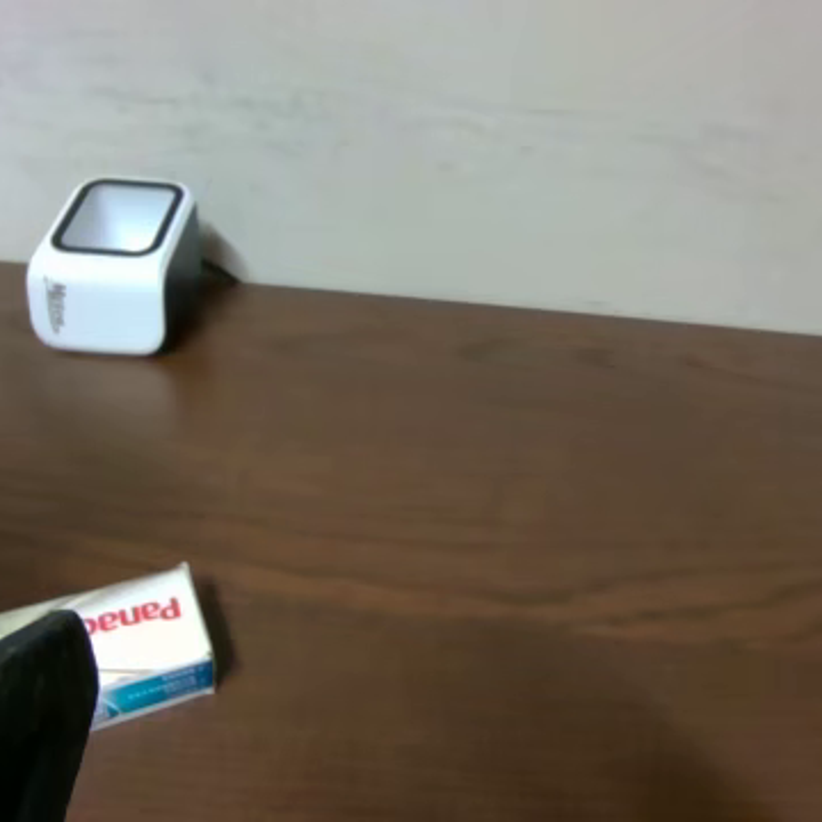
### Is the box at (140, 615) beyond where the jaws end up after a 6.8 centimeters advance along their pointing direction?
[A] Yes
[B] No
[A] Yes

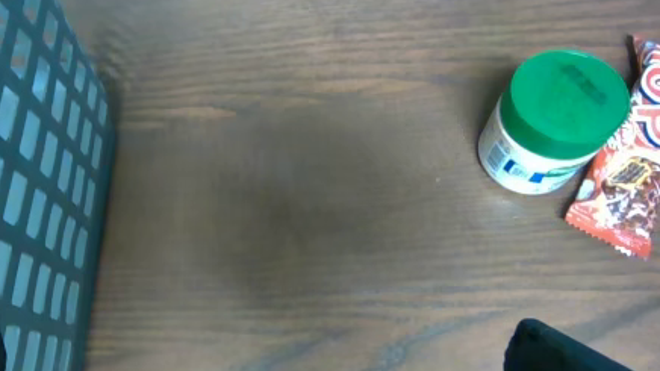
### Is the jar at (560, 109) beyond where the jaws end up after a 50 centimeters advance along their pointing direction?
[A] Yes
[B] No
[B] No

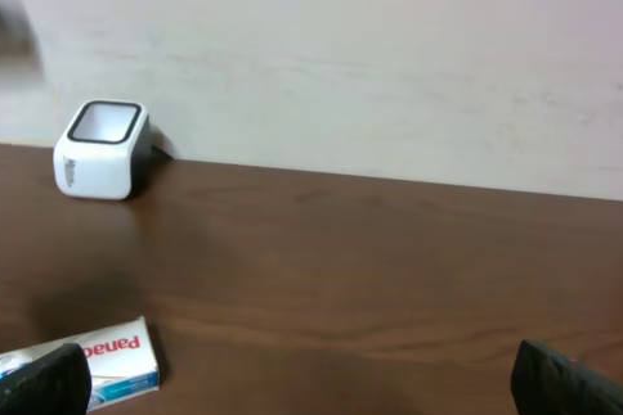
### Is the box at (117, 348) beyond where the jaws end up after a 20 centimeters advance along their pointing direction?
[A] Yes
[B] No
[B] No

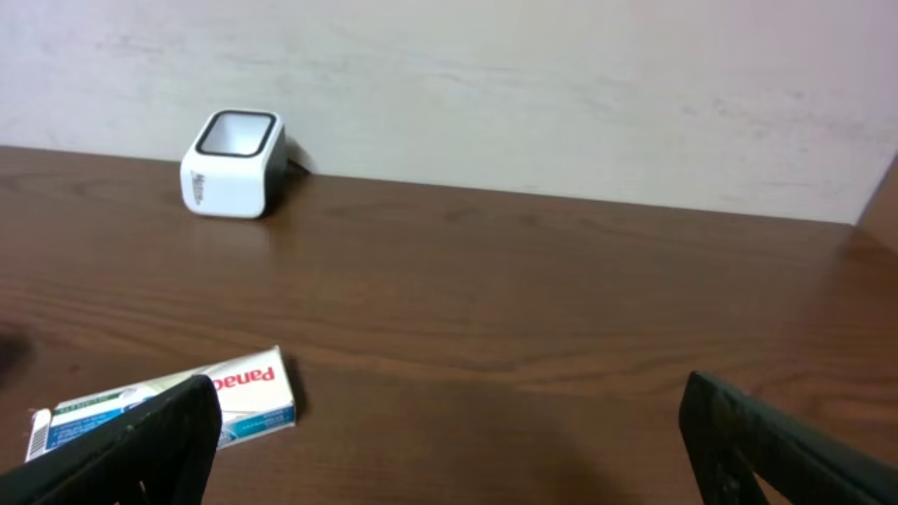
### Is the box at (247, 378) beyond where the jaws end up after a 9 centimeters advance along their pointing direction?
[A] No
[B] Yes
[B] Yes

